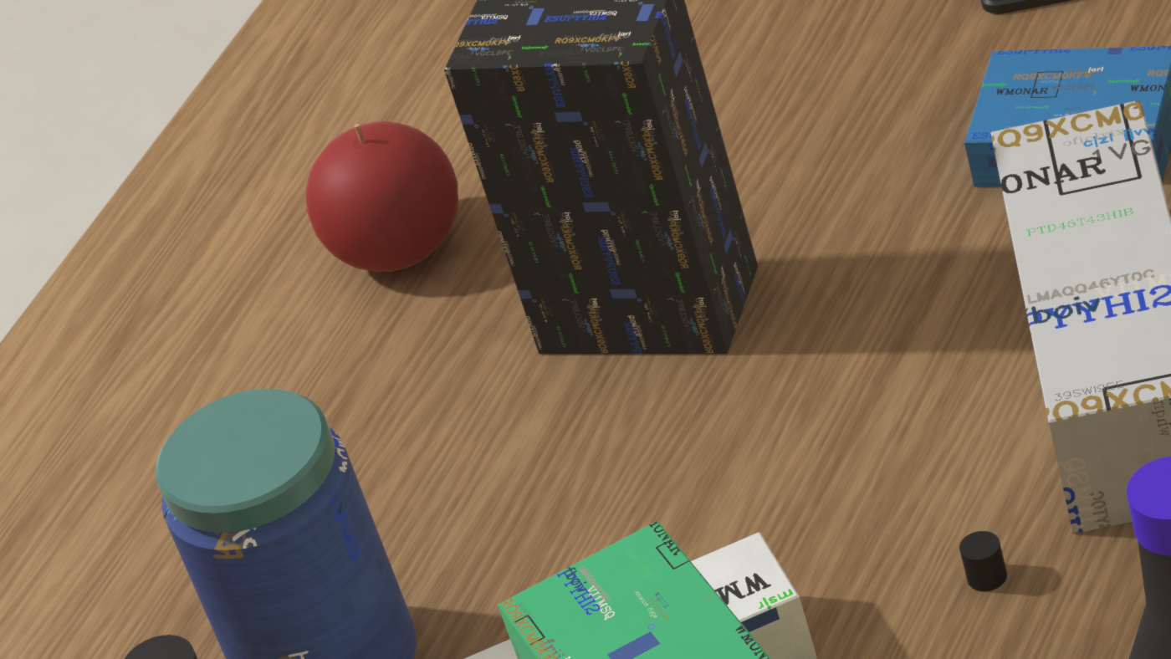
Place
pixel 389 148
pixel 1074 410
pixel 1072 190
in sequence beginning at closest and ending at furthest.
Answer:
1. pixel 1074 410
2. pixel 1072 190
3. pixel 389 148

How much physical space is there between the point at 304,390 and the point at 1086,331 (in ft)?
1.315

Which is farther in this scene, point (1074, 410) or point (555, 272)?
point (555, 272)

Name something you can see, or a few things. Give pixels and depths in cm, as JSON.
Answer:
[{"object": "jar", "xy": [279, 533], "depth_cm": 145.4}]

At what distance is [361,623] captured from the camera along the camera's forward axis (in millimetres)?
1499

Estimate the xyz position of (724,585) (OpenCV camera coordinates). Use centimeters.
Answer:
(5.7, 10.6, 147.9)

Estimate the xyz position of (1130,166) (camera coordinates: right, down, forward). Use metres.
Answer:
(0.240, -0.072, 1.577)

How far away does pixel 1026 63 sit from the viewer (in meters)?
1.714

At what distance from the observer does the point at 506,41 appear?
1580mm

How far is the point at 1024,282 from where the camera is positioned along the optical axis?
1.535 m

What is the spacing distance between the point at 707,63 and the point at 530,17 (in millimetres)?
253

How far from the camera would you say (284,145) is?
1863 millimetres

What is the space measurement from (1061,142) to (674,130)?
0.573ft

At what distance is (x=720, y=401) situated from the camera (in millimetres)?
1626

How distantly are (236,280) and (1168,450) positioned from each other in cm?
52.1

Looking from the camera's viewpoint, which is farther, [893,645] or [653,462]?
[653,462]

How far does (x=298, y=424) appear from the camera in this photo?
1.474 m

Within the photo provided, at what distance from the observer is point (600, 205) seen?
5.271ft
